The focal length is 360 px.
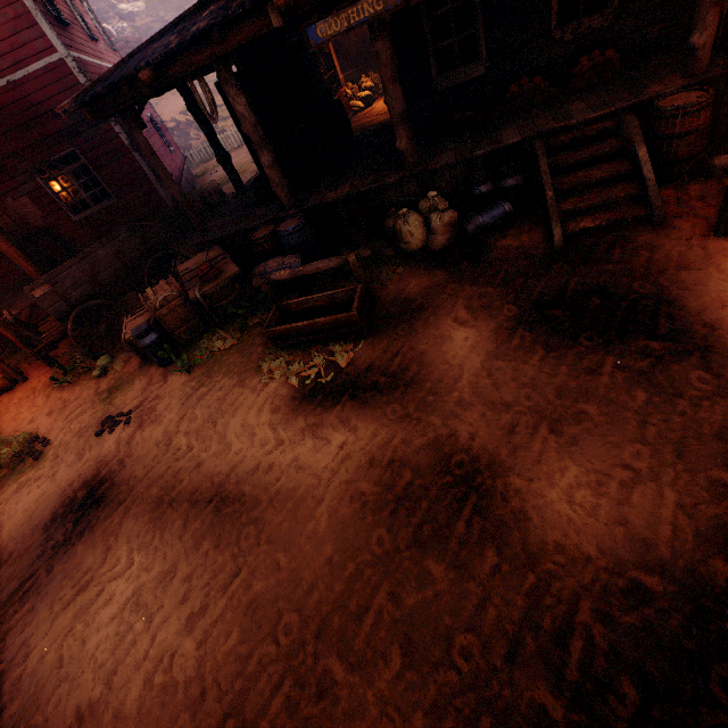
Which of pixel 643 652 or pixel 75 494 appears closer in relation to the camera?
pixel 643 652

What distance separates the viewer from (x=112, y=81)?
5.62m

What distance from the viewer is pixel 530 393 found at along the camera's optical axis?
366 centimetres

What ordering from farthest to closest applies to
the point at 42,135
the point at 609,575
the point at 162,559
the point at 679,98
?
the point at 42,135 > the point at 679,98 > the point at 162,559 > the point at 609,575

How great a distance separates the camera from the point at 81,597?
380cm

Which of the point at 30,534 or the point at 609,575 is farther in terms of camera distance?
the point at 30,534

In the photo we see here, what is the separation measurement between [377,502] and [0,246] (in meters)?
11.0

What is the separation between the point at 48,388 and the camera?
7.77m

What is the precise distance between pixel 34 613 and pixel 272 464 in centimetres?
291

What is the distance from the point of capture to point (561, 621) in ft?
7.89

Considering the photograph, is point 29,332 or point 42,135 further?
point 42,135

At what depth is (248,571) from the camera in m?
3.38

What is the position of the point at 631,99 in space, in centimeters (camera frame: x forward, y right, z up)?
(516, 380, 375)

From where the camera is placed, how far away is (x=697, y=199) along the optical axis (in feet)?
15.8

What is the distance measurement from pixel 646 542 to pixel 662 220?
4120 mm

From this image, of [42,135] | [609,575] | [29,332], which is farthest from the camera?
[42,135]

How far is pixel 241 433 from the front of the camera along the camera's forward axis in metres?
4.73

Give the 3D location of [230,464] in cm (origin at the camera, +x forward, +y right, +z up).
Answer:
(440, -162, -122)

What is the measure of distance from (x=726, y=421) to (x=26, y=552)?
24.8ft

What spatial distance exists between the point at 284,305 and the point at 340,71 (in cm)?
1228

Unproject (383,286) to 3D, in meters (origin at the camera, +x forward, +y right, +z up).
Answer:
(5.99, 0.33, 1.28)

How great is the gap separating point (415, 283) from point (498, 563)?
13.3 ft

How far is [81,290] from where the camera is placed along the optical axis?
716 cm
